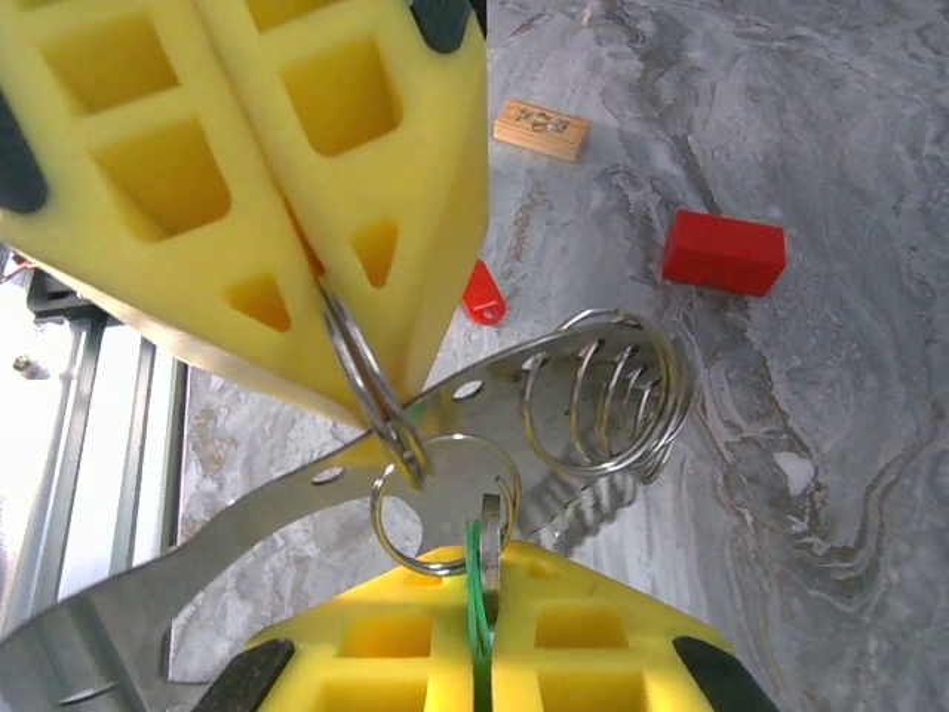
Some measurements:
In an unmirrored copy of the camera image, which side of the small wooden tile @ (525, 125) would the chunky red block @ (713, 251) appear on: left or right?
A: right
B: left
A: right
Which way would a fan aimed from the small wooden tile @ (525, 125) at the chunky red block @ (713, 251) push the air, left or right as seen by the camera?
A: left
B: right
B: right
